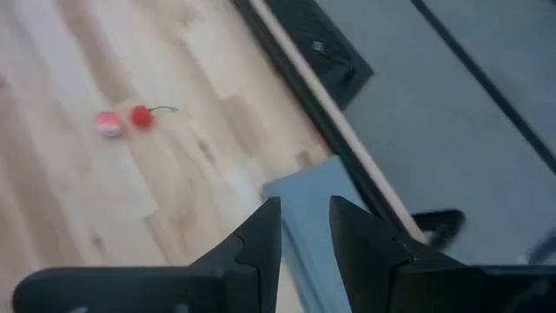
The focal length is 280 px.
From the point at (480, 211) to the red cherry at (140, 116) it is one hundred fifty-two centimetres.
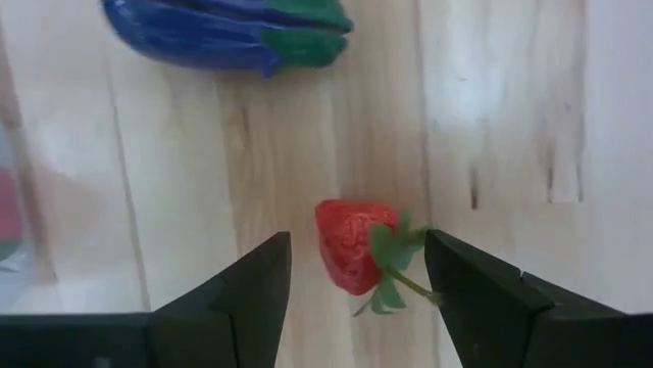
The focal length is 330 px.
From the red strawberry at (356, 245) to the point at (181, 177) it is eight centimetres.
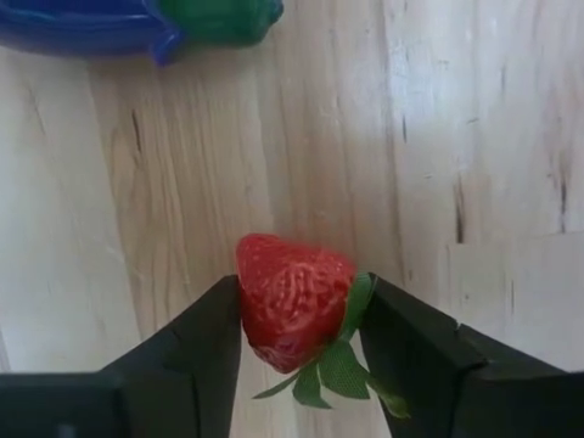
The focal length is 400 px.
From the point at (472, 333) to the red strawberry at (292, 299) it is three centimetres.
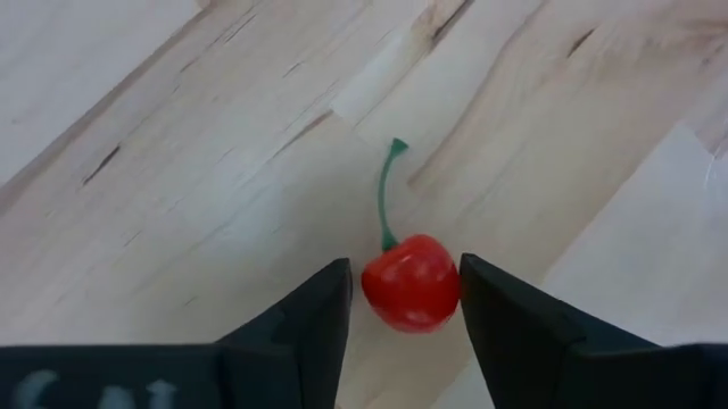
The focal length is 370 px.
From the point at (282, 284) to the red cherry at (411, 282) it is four centimetres.
